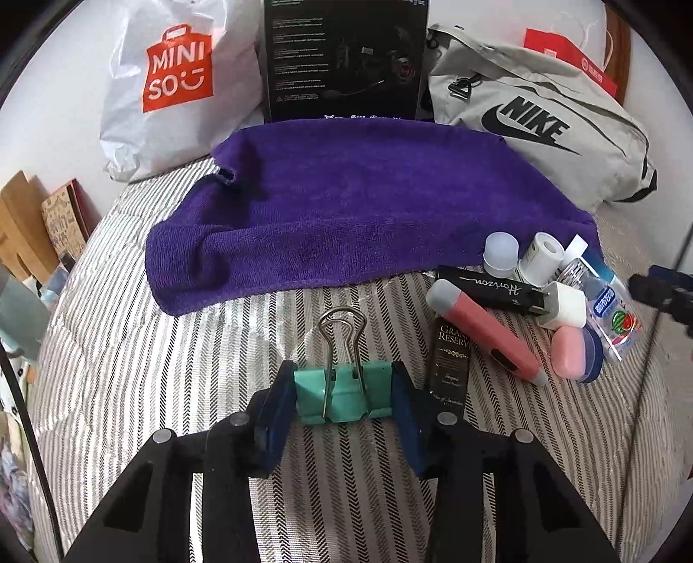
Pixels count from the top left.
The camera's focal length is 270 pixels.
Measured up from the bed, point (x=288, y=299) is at 0.0 inches.
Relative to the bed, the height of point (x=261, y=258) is 0.9 inches.
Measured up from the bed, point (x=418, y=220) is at 1.5 inches.
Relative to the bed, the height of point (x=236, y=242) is 1.4 inches.
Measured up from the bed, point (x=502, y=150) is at 1.2 inches.
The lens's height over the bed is 4.9 inches.
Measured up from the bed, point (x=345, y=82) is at 3.0 inches.
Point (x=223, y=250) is 1.3 inches above the bed.
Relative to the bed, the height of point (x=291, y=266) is 0.7 inches.
